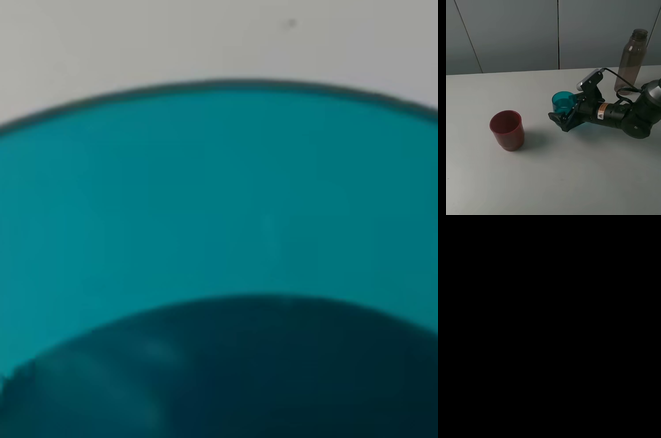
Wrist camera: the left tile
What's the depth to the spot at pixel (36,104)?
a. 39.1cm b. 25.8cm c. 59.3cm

b.

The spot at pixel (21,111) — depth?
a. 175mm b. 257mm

b.

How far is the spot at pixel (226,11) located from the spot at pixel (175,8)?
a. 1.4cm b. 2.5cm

a.

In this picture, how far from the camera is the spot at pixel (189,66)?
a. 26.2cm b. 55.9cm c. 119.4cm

a.

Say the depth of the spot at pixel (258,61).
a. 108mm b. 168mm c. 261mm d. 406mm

c.

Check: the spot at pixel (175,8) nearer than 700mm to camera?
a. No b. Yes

b.

